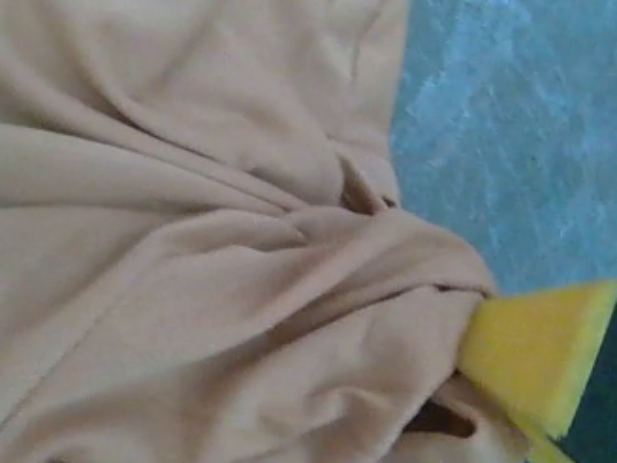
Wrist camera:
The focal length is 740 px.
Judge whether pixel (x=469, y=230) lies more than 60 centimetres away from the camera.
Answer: nope
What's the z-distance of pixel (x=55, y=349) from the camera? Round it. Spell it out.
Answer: sixteen centimetres
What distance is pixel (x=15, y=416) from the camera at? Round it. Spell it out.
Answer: fifteen centimetres
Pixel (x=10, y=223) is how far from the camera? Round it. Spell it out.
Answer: sixteen centimetres
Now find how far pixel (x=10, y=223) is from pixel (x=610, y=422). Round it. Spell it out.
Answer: thirteen centimetres
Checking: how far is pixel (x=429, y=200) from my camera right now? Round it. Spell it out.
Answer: twenty-seven centimetres
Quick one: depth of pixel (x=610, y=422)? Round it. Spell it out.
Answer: fourteen centimetres
